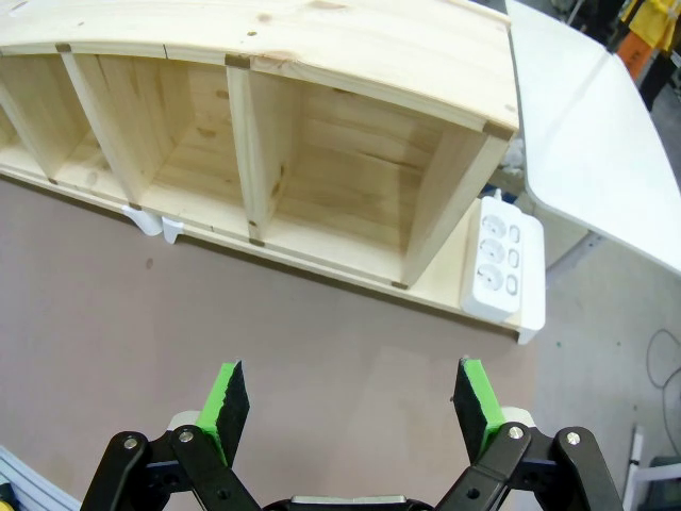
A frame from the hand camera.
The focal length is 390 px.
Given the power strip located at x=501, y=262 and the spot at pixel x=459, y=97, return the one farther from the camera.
the power strip located at x=501, y=262
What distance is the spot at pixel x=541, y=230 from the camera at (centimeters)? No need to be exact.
57cm
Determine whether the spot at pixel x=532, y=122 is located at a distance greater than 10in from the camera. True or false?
true
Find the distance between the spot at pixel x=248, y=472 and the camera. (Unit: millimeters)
413mm
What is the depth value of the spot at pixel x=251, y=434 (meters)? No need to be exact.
0.43m
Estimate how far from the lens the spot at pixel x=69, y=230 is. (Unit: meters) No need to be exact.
0.52m
